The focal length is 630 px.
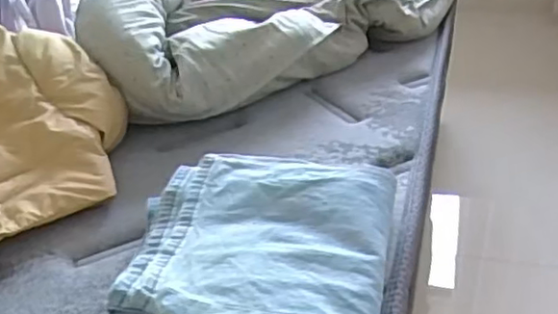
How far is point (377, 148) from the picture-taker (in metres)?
0.811

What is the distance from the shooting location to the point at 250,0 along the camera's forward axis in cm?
105.8

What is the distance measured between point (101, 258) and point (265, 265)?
0.697ft

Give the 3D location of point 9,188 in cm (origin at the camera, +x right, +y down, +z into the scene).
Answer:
(-31.3, 3.6, 72.0)

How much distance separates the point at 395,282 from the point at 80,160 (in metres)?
0.398

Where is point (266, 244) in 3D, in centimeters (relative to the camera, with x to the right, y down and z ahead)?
(-1.1, 8.3, 59.3)

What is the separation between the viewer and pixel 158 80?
811mm

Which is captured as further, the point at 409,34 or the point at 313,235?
the point at 409,34

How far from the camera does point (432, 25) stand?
1083mm

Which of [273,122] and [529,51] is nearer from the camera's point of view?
[273,122]

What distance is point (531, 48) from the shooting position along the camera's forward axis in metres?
2.432

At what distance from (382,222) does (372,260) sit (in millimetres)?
60

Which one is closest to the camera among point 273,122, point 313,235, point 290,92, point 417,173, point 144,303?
point 144,303

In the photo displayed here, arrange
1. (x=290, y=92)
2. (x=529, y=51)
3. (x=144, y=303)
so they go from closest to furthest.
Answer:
(x=144, y=303), (x=290, y=92), (x=529, y=51)

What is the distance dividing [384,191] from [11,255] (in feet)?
1.359

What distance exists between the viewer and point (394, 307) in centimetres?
59.8

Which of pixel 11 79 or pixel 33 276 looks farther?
pixel 11 79

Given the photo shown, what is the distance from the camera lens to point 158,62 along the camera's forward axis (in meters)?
0.833

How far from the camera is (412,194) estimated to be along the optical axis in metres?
0.738

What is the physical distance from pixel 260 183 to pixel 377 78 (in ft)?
1.277

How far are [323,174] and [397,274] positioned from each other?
0.128m

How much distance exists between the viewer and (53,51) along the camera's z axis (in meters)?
0.826

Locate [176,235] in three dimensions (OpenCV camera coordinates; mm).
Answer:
(-102, 78, 616)
